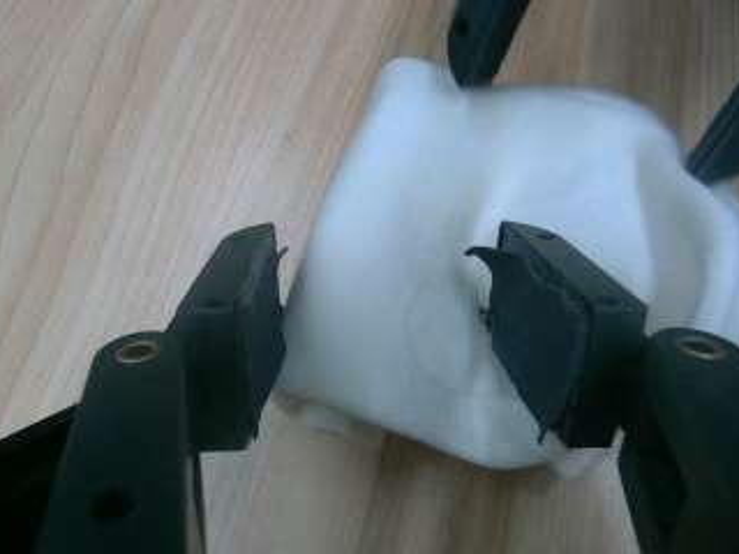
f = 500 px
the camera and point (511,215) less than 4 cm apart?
nope
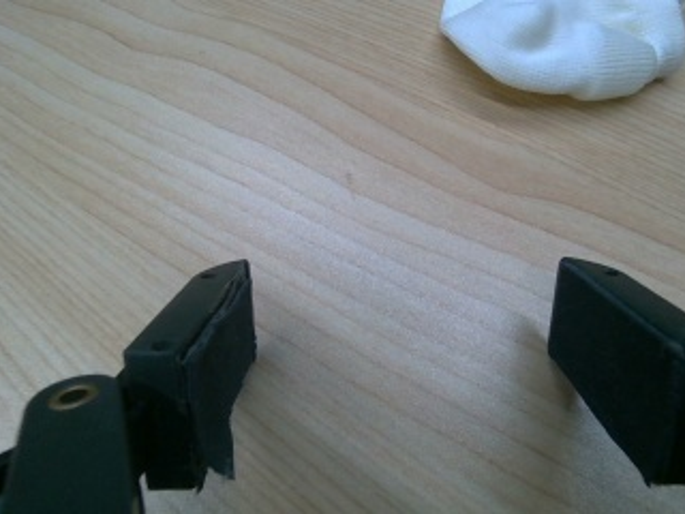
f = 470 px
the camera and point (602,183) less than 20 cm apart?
yep
